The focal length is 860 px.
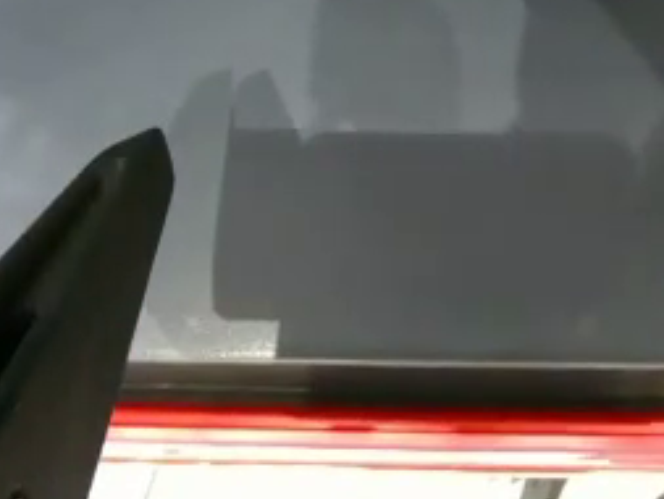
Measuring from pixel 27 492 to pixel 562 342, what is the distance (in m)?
0.097

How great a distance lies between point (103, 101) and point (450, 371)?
0.083 metres

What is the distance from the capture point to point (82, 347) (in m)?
0.104

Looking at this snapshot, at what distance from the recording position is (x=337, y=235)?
162mm

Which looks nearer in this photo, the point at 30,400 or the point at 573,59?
the point at 30,400

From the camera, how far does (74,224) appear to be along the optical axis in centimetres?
11.1

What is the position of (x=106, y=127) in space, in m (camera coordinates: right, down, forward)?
(-0.042, -0.023, 0.169)

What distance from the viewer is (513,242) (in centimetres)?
15.7

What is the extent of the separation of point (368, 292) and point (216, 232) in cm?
3.1

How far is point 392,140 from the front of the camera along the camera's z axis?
0.526 feet

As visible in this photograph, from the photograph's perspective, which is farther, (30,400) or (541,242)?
(541,242)

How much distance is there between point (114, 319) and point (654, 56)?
10.5 cm

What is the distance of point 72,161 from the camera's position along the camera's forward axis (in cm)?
17.0

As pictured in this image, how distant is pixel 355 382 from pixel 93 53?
0.080m

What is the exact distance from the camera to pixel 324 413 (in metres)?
0.164

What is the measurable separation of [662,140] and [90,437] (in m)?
0.108

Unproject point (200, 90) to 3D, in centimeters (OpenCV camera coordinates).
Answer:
(-2.5, -3.0, 16.6)

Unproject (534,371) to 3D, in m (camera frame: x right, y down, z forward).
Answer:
(0.037, 0.023, 0.158)

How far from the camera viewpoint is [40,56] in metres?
0.171

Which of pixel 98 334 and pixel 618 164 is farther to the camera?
pixel 618 164

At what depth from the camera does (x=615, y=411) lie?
0.516ft
